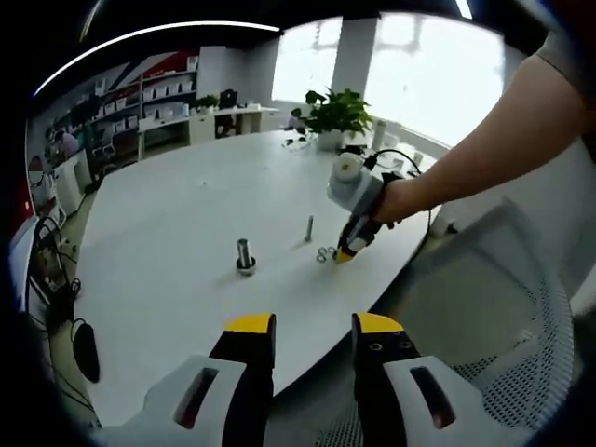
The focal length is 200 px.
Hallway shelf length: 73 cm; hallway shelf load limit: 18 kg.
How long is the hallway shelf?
73 cm
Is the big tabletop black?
No, it's white.
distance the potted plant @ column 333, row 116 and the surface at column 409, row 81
about 195.5 centimeters
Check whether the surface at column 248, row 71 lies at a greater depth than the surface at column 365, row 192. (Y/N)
Y
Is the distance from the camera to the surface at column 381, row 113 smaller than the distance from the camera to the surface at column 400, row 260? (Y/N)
N
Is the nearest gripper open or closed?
The gripper is open, with a wide gap between its fingers.
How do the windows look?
They are overexposed and appear bright white.
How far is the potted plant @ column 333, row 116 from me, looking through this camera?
about 87.6 centimeters
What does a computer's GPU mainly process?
Graphics and parallel computations
